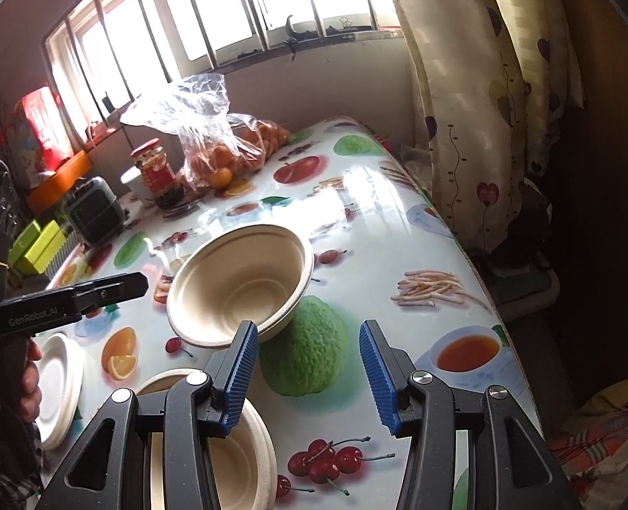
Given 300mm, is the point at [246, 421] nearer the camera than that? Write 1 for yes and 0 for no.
1
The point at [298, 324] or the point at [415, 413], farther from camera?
The point at [298, 324]
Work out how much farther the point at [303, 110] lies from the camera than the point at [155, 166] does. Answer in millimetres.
Roughly 184mm
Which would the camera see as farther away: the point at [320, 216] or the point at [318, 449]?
The point at [320, 216]
